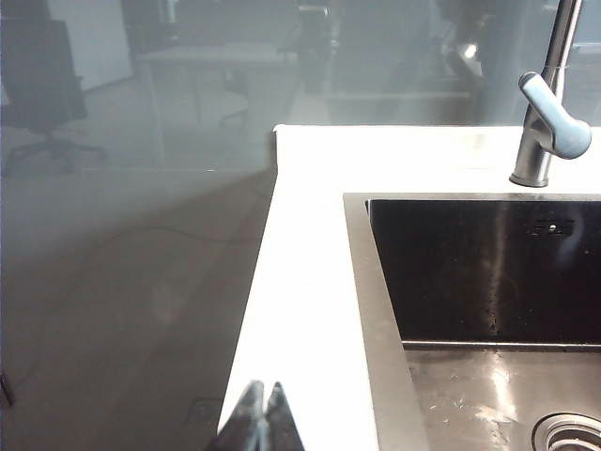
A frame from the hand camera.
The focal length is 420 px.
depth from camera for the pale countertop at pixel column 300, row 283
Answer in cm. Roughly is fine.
About 33 cm.

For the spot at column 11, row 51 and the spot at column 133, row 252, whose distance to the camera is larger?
The spot at column 133, row 252.

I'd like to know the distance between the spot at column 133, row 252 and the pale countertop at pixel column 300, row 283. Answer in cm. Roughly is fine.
About 46 cm.

